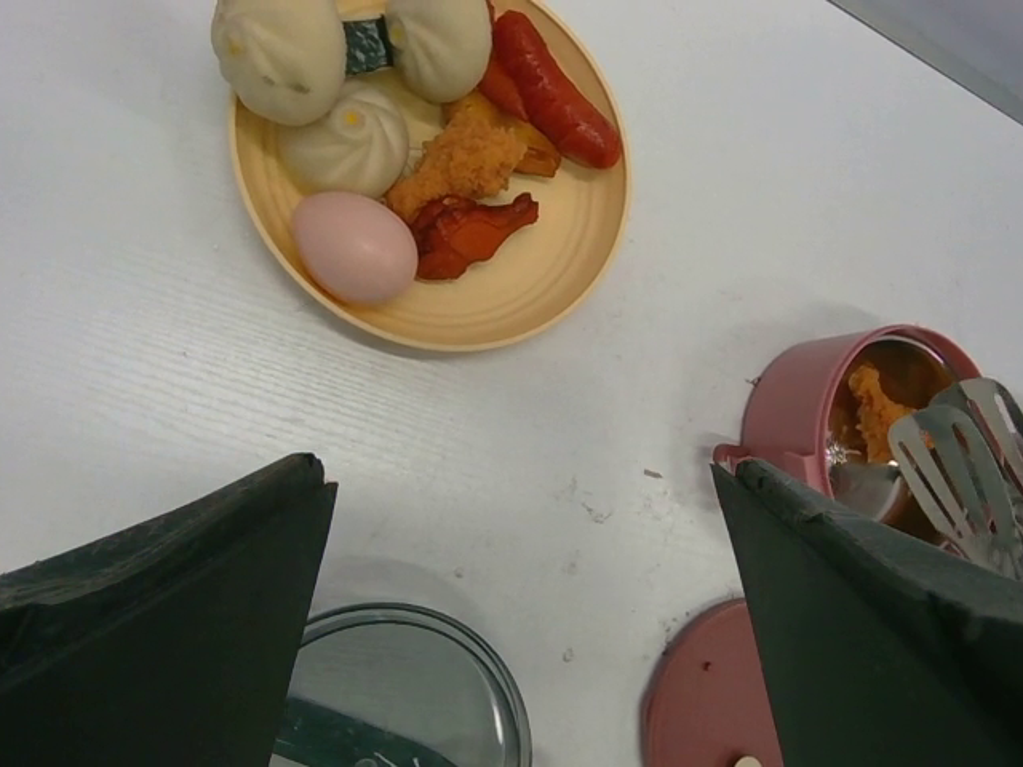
Which is the more distant of the yellow plate and the whitish egg? Return JSON.
Answer: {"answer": "yellow plate"}
Across, is the whitish egg bigger than 0.02 m? Return JSON.
Answer: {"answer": true}
Based on this photo, what's the distance between the yellow plate near x=477, y=312 and the whitish egg near x=354, y=240 (m)? Return JSON.
Answer: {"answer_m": 0.078}
